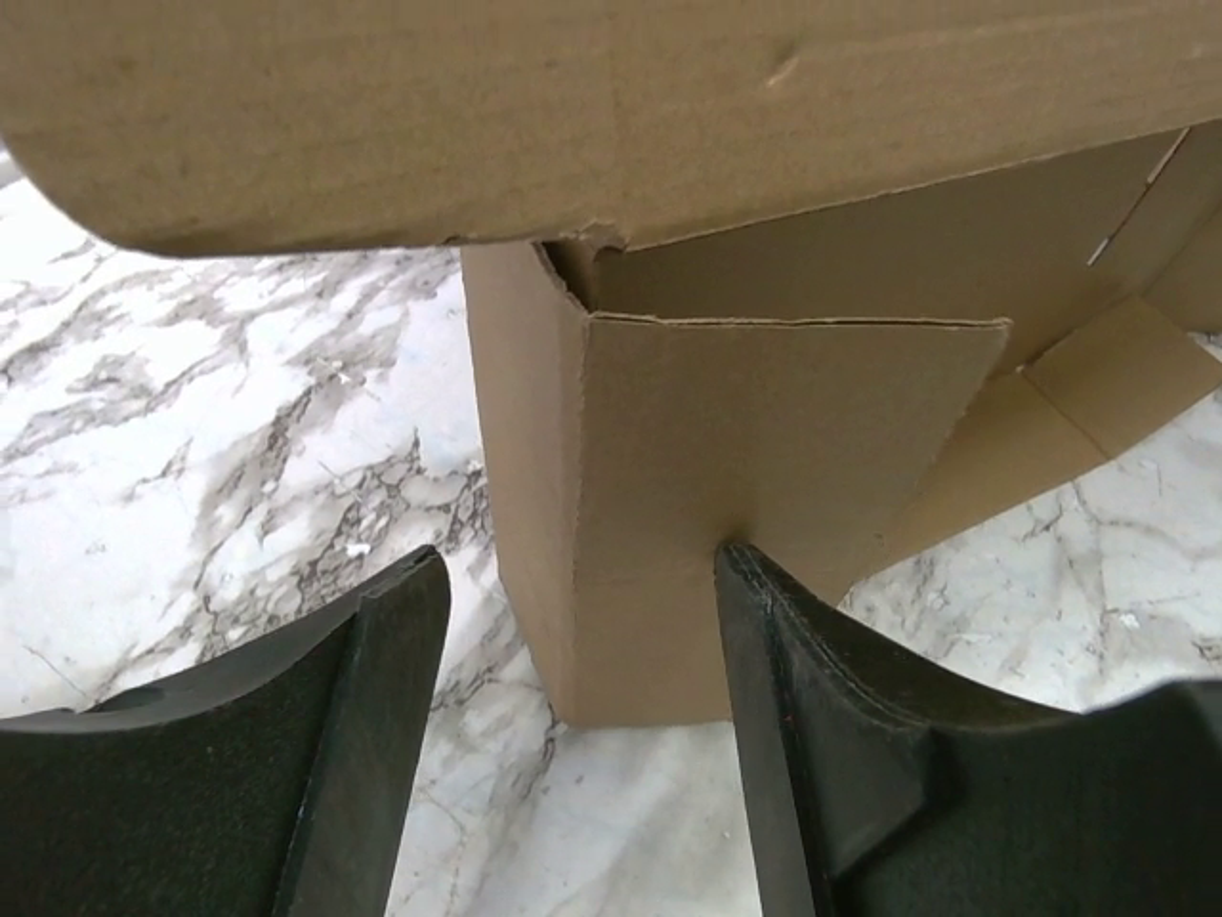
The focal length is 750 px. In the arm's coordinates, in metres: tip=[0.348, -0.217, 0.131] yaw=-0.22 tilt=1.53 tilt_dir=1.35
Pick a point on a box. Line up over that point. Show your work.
Box: at (766, 383)
Where the gripper would land: (581, 561)
Error right in the picture ≈ 0.028 m
Error up in the picture ≈ 0.003 m
Picture right, in the arm's axes = (cos(yaw), sin(yaw)) = (cos(-0.22), sin(-0.22)) = (0.976, -0.218)
Picture up, in the arm's axes = (-sin(yaw), cos(yaw)) = (0.218, 0.976)
Move = error right × picture right + error up × picture up = 0.028 × (0.976, -0.218) + 0.003 × (0.218, 0.976) = (0.028, -0.003) m
New position = tip + move = (0.348, -0.217) + (0.028, -0.003) = (0.376, -0.220) m
Length of the move = √(0.028² + (-0.003)²) = 0.028 m
Lined up before moving (within 0.02 m)? 0.028 ≥ 0.02, so no
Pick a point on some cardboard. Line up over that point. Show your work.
Cardboard: at (222, 125)
Where the gripper would land: (581, 561)
Error right in the picture ≈ -0.024 m
Error up in the picture ≈ -0.026 m (measured parallel to the ground, though from here the point appears above the landing spot)
Picture right, in the arm's axes = (cos(yaw), sin(yaw)) = (cos(-0.22), sin(-0.22)) = (0.976, -0.218)
Picture up, in the arm's axes = (-sin(yaw), cos(yaw)) = (0.218, 0.976)
Move = error right × picture right + error up × picture up = -0.024 × (0.976, -0.218) + (-0.026) × (0.218, 0.976) = (-0.029, -0.020) m
New position = tip + move = (0.348, -0.217) + (-0.029, -0.020) = (0.319, -0.237) m
Length of the move = √((-0.029)² + (-0.020)²) = 0.035 m
Lined up before moving (within 0.02 m)? 0.035 ≥ 0.02, so no
